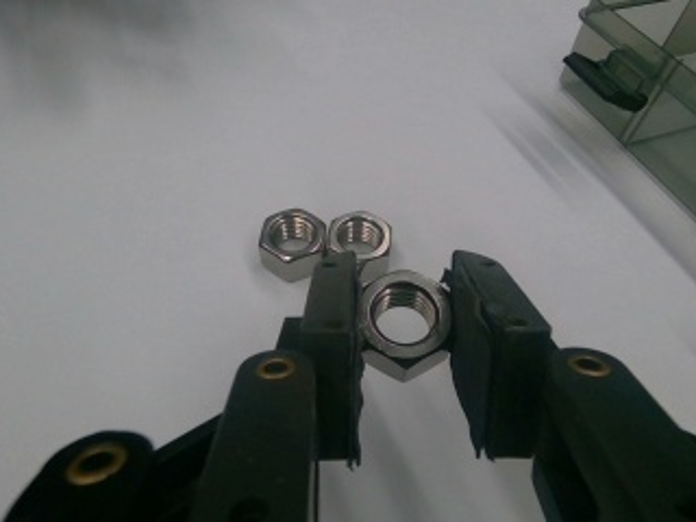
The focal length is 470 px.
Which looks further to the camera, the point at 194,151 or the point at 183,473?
the point at 194,151

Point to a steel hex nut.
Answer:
[401,325]

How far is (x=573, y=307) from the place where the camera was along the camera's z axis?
0.153 meters

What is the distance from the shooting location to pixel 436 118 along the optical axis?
0.207m

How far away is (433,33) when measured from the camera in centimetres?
24.7

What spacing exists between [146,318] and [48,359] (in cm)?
2.8

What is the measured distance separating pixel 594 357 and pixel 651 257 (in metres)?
0.122

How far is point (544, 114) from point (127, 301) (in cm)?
18.8

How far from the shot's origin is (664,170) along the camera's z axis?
0.180 metres

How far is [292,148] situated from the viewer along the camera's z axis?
0.194m

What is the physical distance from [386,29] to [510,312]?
21.6 cm

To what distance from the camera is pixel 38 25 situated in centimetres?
23.8

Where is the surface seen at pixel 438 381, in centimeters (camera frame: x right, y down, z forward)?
(2.7, 3.6, 13.9)

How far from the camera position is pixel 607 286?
0.519 ft

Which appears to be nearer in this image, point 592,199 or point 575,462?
point 575,462

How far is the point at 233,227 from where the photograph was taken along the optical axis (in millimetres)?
170

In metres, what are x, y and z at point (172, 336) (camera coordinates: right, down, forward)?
(-0.053, 0.023, 0.145)

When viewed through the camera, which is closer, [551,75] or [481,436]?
[481,436]
